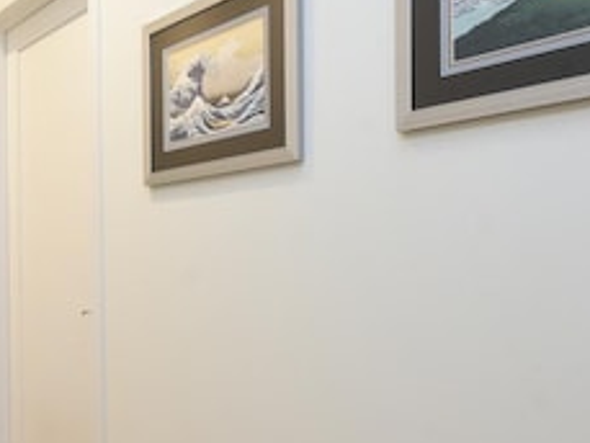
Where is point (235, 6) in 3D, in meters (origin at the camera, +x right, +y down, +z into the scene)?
(-0.17, -0.55, 1.98)

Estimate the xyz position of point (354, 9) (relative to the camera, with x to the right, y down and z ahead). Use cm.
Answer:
(11, -46, 175)

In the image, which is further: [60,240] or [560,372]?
[60,240]

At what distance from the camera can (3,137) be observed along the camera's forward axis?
121 inches

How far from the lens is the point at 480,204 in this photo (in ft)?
5.06

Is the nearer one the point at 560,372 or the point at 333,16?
the point at 560,372

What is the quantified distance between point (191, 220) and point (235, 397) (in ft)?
1.68

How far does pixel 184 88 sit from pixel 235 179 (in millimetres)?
349

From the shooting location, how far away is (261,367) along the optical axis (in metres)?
1.88

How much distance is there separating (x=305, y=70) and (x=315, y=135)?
0.16 metres

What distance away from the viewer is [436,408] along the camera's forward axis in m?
1.57

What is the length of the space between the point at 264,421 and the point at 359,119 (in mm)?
761

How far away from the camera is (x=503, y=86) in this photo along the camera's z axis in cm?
151

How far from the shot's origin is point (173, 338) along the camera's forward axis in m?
2.12

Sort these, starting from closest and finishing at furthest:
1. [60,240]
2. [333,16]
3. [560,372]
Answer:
[560,372] < [333,16] < [60,240]

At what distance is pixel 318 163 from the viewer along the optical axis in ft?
5.93

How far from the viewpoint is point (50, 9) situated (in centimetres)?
290

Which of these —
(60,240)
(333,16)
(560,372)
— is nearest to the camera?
(560,372)

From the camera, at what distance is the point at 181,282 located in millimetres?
2114

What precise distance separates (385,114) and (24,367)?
202 cm

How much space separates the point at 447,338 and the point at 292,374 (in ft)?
1.34

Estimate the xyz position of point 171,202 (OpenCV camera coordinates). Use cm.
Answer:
(-37, -6, 217)

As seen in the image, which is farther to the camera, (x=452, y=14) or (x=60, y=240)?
(x=60, y=240)
